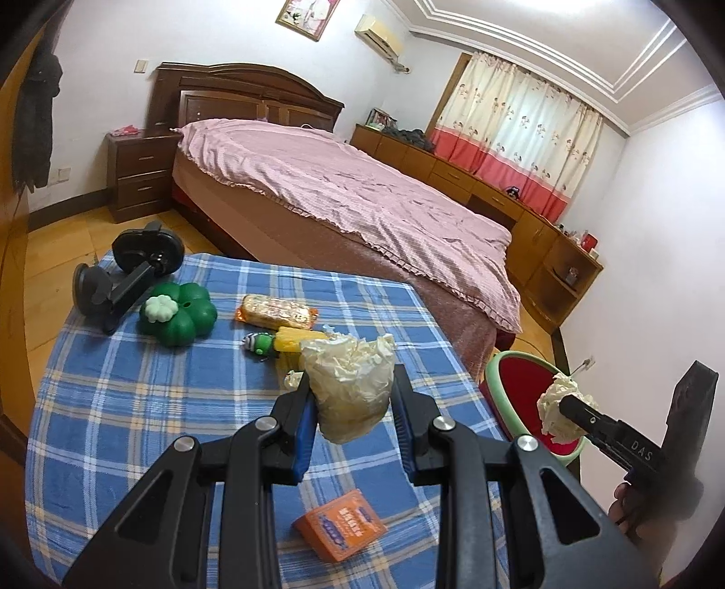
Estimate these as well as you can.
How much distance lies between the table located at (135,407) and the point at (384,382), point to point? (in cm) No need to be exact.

24cm.

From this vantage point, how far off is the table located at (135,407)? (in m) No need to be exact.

0.18m.

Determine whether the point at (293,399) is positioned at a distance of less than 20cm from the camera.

Yes.

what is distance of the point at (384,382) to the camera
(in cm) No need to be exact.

11cm.

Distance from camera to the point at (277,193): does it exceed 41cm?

Yes.

